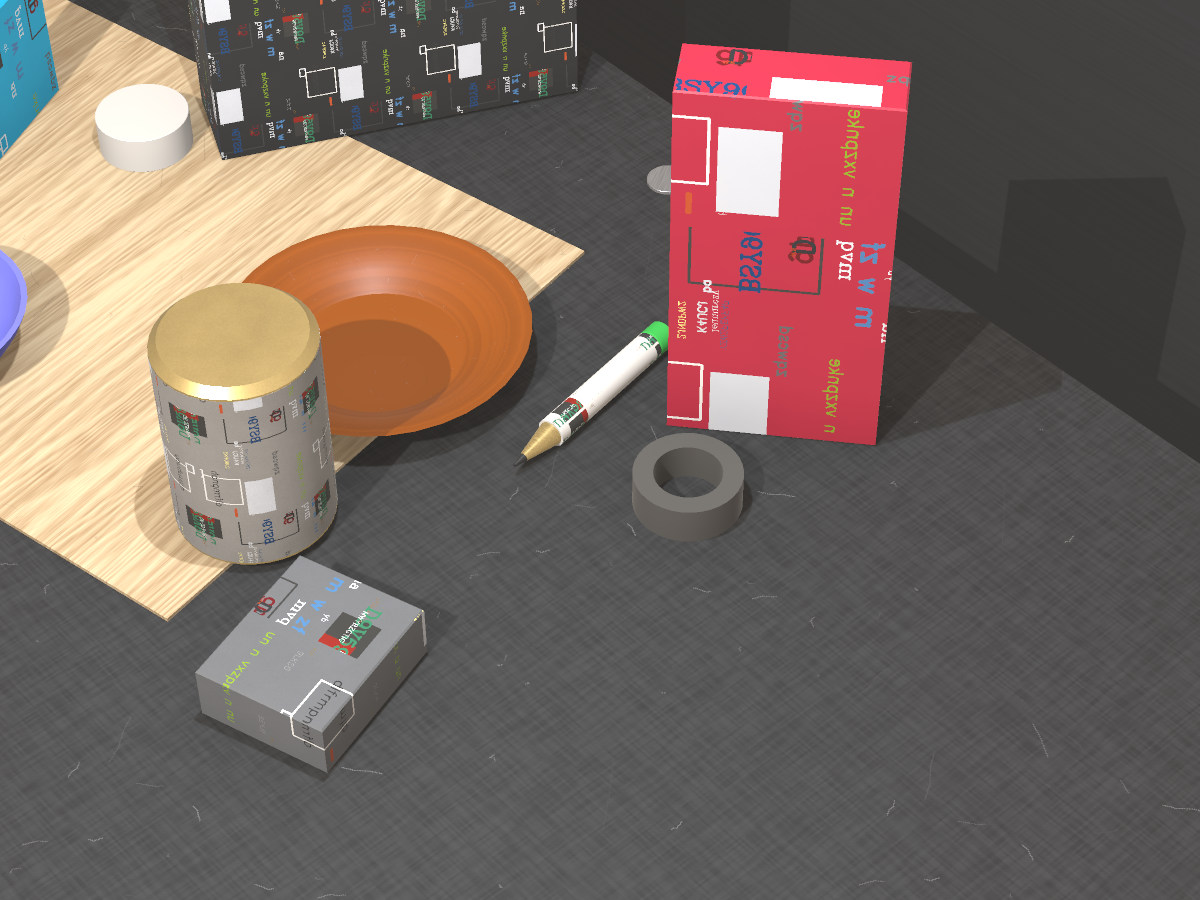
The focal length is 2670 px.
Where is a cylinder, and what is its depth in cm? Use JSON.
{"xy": [144, 127], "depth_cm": 138.8}
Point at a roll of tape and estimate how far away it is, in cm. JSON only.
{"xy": [685, 510], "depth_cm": 119.7}
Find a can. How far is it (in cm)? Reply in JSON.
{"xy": [244, 422], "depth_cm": 113.0}
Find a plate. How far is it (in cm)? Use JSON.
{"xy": [405, 323], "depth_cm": 130.5}
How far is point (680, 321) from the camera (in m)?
1.213
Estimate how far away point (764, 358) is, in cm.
122.2
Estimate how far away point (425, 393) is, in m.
1.270
